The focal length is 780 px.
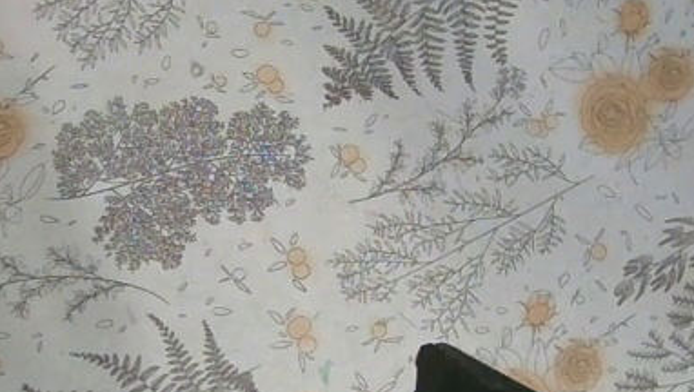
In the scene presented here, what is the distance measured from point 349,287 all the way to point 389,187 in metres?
0.06

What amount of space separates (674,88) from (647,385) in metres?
0.17

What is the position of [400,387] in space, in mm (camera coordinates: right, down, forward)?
(27, 102, 419)

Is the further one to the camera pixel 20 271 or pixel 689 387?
pixel 689 387

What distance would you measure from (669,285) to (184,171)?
0.28 metres

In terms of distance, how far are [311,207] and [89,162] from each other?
0.384ft

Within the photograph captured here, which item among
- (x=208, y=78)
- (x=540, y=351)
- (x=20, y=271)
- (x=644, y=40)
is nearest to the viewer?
(x=20, y=271)

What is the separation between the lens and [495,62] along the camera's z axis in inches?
17.80

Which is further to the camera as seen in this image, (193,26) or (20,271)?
(193,26)

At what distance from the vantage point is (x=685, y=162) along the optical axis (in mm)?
480

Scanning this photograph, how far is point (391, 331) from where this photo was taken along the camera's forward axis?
0.42 m

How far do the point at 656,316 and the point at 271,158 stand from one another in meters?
0.23

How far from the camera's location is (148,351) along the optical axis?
1.251 feet

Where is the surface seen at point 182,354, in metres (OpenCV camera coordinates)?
(-0.084, 0.081, 0.386)

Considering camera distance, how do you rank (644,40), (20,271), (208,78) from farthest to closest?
(644,40) → (208,78) → (20,271)

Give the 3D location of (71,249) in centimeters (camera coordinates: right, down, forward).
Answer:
(-13.8, 2.7, 37.5)

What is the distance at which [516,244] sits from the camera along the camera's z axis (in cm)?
44.6

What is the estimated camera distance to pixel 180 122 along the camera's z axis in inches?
15.66

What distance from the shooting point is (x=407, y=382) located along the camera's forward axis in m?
0.42

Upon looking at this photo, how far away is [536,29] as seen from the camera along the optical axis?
461mm

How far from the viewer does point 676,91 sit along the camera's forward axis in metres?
0.48

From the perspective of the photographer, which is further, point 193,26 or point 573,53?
point 573,53

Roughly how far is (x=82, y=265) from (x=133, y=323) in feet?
0.13
